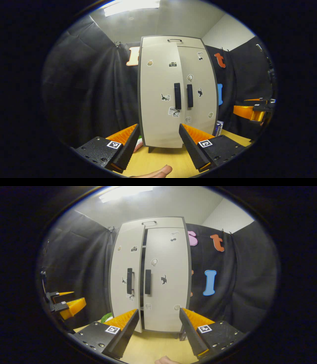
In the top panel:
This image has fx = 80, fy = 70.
[request] Camera distance of the small box at (218,128)? Reply in plain English.
[reply] 46.7 cm.
[request] Please compare the surface at (121,137) and the surface at (121,105) and say which is nearer to the camera. Reply in plain English.
[reply] Should be the surface at (121,137).
[request] Compared with the surface at (99,134), is the surface at (112,73) farther from the camera? True or false?
[reply] true
[request] Is the surface at (153,38) at less than 100 cm from the camera? True or false?
[reply] true
